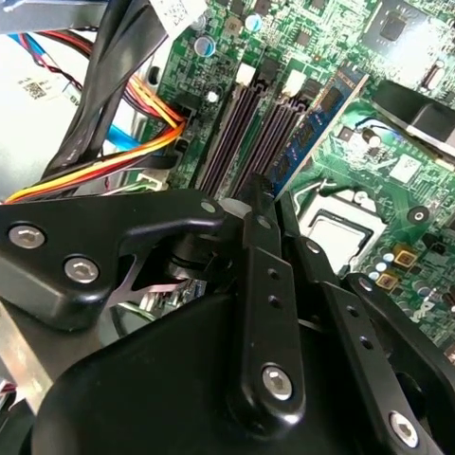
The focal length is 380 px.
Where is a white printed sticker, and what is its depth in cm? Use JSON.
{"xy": [407, 166], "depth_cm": 19.5}
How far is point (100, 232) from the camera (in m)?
0.08
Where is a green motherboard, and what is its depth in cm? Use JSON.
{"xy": [310, 37], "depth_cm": 16.7}
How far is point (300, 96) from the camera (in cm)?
16.4
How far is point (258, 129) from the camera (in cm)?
18.4
